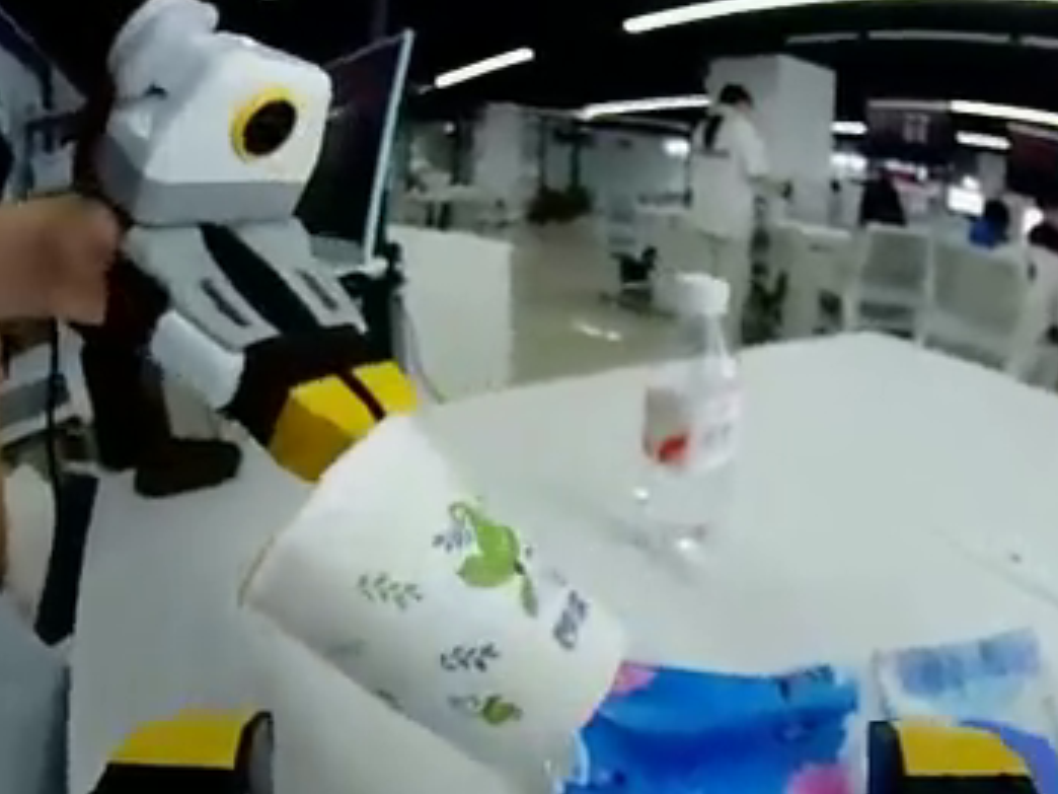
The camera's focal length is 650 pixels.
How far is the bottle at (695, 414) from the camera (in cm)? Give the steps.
Actual size ≈ 6.0 cm
Opposite edges: (644, 410), (741, 419)
Apparent size = √((741 - 644)² + (419 - 410)²) = 97 px
Distance from the camera = focal length · actual size / apparent size = 650 · 6.0 / 97 = 40.2 cm
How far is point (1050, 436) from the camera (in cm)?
61.2
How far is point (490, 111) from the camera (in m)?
5.149
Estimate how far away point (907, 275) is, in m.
2.543
